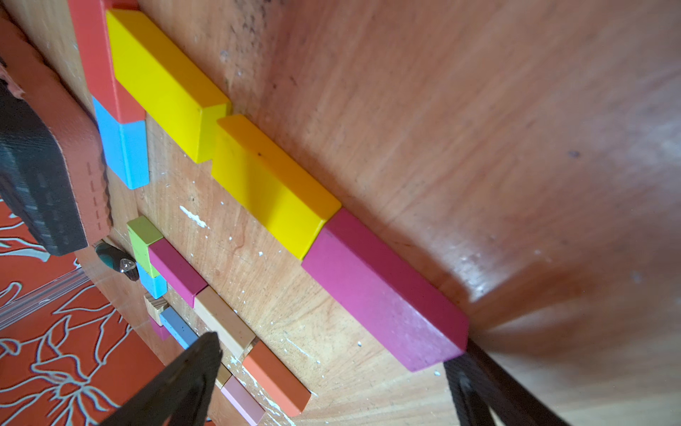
To pick up the magenta block at x=391, y=299, how wide is it across?
Options: 0.053 meters | 0.030 meters
0.030 meters
